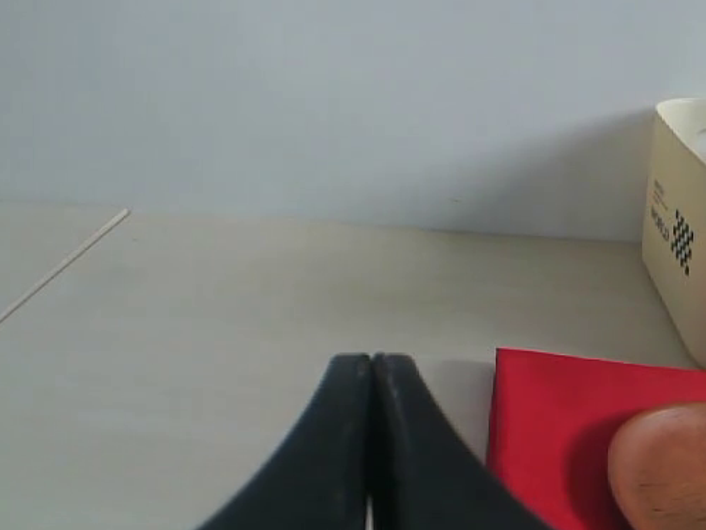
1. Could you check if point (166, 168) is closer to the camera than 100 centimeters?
yes
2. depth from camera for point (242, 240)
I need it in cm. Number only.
69
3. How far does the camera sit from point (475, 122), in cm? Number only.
65
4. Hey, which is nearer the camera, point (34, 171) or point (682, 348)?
point (682, 348)
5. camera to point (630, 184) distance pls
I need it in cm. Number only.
65
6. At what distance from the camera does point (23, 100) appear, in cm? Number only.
72
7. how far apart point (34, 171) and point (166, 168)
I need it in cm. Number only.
15
